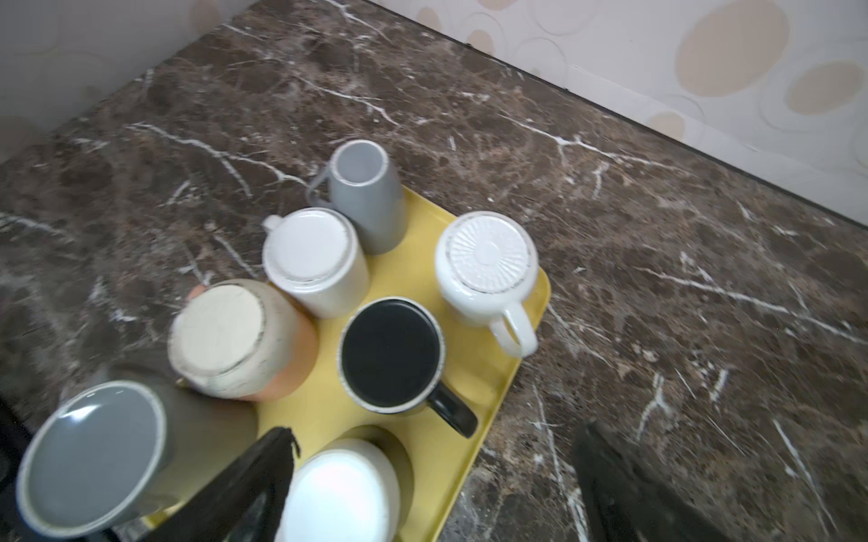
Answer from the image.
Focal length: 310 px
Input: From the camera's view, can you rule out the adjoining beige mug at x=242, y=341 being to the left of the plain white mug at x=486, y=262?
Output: no
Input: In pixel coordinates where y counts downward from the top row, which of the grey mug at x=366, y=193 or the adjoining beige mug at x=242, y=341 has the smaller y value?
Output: the grey mug
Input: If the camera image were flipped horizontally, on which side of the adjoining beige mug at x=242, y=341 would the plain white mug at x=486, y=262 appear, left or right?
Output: left
